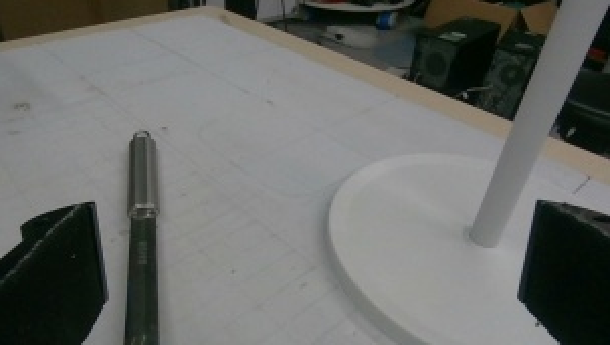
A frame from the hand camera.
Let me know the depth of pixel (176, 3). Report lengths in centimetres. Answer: 230.1 cm
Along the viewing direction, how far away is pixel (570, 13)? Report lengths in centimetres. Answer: 22.2 cm
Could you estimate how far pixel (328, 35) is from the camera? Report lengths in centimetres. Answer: 278.0 cm
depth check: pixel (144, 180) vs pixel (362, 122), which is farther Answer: Pixel (362, 122)
